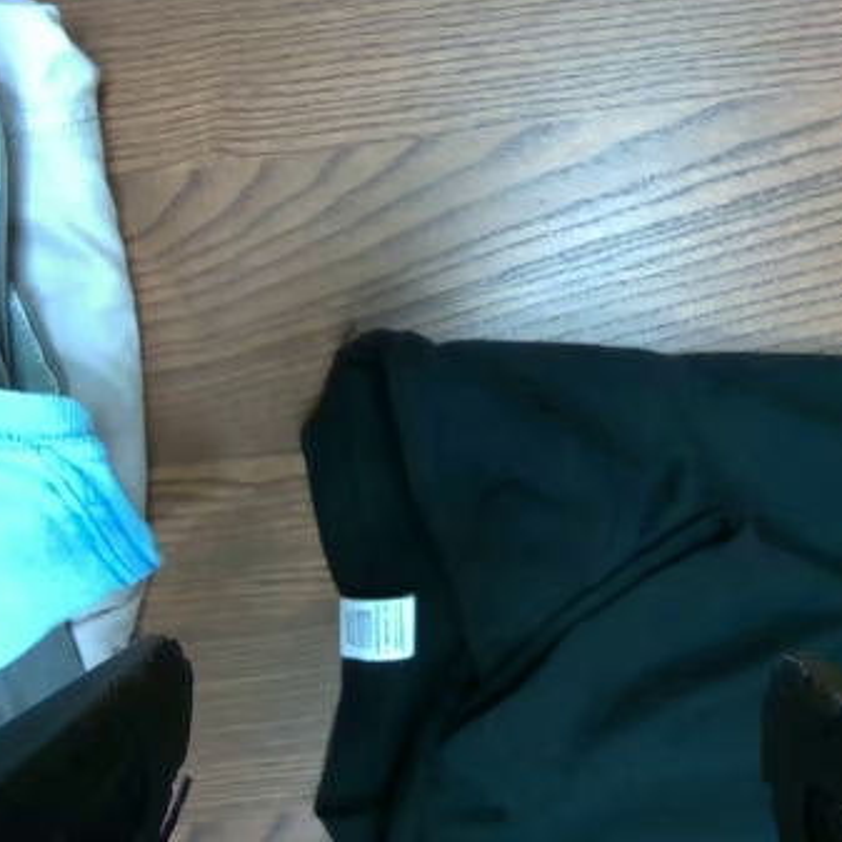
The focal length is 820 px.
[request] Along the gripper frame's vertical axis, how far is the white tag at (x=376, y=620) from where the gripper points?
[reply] 16.7 cm down.
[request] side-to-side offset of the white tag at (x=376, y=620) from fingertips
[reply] 4.5 cm left.
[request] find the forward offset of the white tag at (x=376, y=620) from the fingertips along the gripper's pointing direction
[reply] Approximately 19.7 cm.
